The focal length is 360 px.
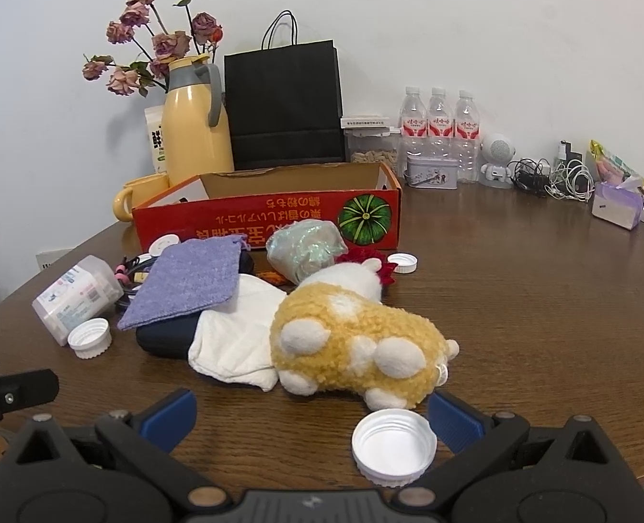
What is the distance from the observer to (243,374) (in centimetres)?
20.9

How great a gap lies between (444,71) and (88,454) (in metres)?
0.916

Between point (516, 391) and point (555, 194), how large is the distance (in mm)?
713

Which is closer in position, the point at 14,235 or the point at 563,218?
the point at 563,218

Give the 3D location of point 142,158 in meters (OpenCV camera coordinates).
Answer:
(-0.521, -0.317, 0.924)

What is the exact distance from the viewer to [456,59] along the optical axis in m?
0.719

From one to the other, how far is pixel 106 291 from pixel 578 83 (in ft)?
3.539

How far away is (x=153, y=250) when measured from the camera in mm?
394

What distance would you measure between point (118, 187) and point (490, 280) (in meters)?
1.056

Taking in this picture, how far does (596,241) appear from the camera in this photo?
1.441 feet

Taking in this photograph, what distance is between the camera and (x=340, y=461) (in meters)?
0.161

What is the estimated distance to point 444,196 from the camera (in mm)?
657

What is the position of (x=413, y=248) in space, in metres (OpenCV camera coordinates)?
(0.107, -0.016, 0.410)

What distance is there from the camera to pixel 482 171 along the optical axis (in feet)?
2.588

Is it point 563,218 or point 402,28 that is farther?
point 402,28

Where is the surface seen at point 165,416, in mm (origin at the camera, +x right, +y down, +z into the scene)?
(-51, 49, 99)

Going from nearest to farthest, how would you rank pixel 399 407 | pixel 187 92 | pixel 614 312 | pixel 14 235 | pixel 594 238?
pixel 399 407 < pixel 614 312 < pixel 594 238 < pixel 187 92 < pixel 14 235

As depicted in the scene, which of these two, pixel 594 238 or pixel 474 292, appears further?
pixel 594 238

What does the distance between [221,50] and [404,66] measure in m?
0.456

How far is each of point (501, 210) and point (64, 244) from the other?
137.1cm

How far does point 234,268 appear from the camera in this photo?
282 millimetres

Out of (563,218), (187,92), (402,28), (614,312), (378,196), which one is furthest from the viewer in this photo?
(402,28)

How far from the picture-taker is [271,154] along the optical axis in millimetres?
770
